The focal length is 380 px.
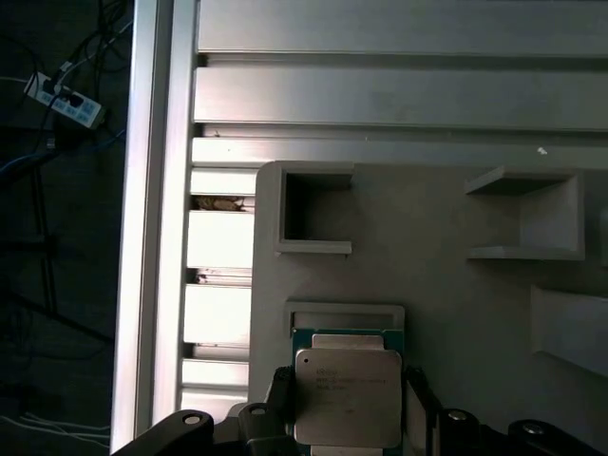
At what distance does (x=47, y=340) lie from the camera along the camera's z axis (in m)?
1.077

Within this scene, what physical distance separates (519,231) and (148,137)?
7.93 inches

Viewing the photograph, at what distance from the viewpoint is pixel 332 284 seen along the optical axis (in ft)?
0.628

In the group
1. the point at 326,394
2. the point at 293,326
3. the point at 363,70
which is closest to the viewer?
the point at 326,394

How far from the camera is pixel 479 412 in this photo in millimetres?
186

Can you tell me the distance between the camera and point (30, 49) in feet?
3.632

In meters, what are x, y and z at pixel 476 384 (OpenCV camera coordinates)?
(0.087, 0.074, 0.186)

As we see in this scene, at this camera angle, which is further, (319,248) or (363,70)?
(363,70)

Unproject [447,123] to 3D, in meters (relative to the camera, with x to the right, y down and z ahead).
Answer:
(0.078, -0.059, 0.200)

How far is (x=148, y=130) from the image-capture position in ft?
0.678

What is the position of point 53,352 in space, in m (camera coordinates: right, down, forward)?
(-0.717, 0.340, 1.074)

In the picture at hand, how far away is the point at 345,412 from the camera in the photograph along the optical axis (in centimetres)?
14.0

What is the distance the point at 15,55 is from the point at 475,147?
139.9cm

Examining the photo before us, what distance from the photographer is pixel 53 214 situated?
108.8cm

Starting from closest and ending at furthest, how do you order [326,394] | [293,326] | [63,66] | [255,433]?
[255,433] < [326,394] < [293,326] < [63,66]

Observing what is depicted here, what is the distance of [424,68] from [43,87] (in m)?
1.229

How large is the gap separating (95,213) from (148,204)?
40.05 inches

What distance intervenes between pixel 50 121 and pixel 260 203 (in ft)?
3.740

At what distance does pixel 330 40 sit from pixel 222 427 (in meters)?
0.194

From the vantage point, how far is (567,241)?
153 mm

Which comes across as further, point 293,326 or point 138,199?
point 138,199

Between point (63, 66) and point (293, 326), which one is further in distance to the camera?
point (63, 66)

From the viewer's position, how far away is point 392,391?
0.140 m
